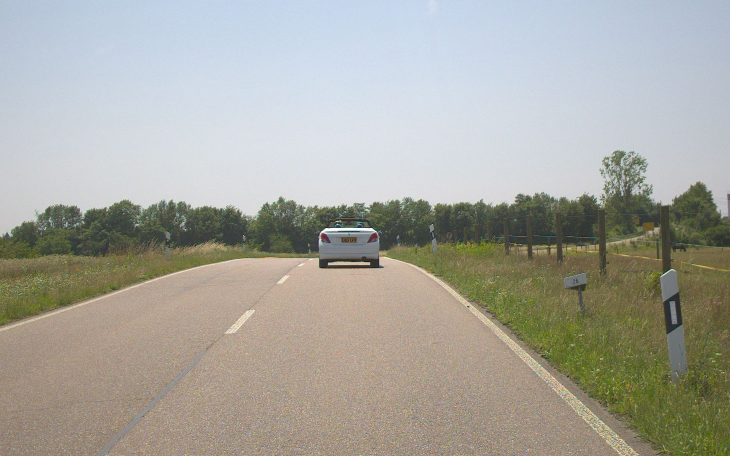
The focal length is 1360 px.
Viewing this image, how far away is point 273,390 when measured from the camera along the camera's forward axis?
36.0 feet

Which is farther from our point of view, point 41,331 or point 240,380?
point 41,331

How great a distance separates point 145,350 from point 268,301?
6.79 meters

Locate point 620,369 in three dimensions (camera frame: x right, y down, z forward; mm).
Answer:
(2041, 1123, 10846)

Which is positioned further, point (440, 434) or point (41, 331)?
point (41, 331)

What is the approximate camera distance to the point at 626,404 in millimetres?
9976

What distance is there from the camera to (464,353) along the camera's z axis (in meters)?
13.7

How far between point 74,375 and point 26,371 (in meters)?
0.59

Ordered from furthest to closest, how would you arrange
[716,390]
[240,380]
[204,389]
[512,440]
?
1. [240,380]
2. [204,389]
3. [716,390]
4. [512,440]

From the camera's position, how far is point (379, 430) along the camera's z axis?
901 cm

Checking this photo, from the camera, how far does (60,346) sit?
14.7 metres

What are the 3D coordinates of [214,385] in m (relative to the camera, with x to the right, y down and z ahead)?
(-1.25, 1.29, 11.27)

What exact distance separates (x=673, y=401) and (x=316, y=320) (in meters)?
8.84

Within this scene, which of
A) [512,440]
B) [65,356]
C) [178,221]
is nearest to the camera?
[512,440]

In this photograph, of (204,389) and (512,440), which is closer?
(512,440)

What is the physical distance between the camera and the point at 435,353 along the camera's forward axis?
13.7m

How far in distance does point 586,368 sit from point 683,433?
3.68 m

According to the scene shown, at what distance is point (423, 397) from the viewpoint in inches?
414

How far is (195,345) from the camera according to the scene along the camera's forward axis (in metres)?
14.5

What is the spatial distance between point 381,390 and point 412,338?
4.23 metres

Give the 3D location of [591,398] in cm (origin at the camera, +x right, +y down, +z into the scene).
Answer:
(176, 132, 1058)

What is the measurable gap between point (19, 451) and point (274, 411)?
2055 millimetres

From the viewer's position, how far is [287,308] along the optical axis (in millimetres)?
19750
